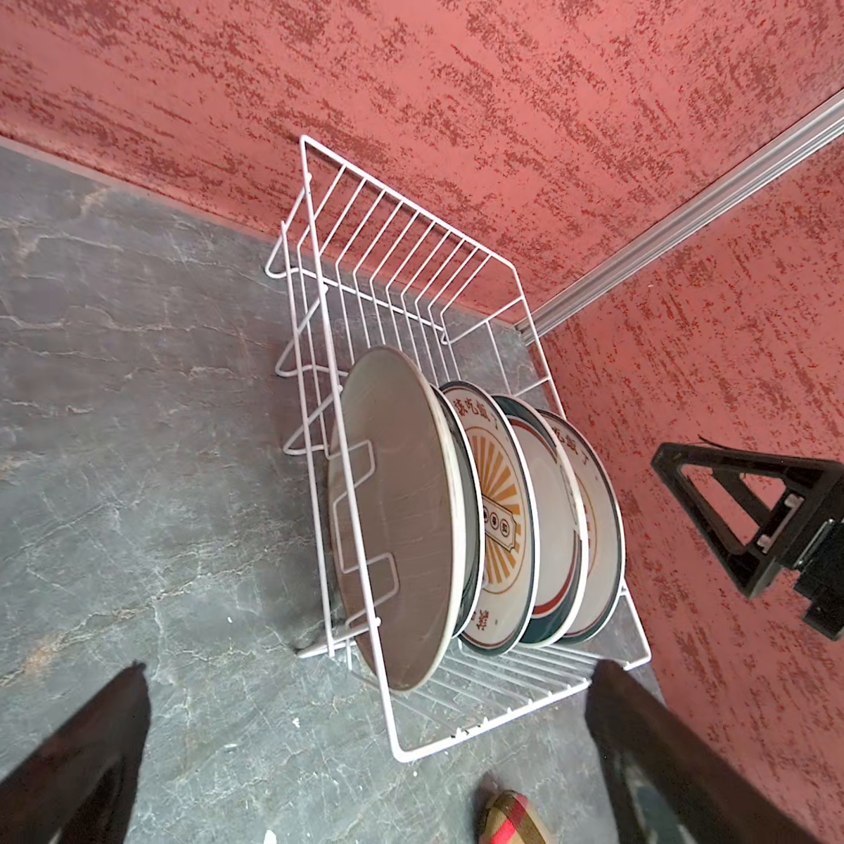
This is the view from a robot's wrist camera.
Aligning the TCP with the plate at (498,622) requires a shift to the right.
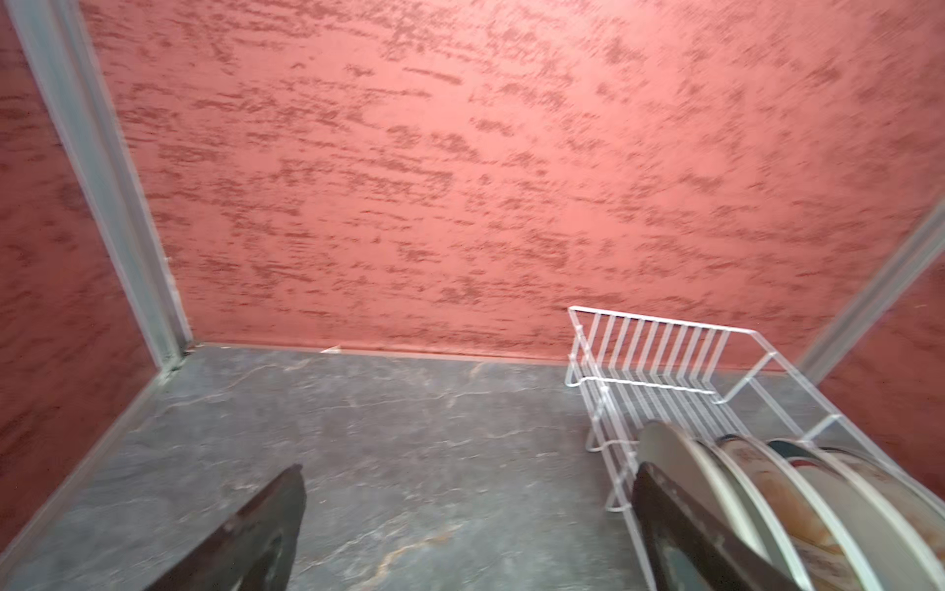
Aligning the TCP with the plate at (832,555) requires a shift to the right.
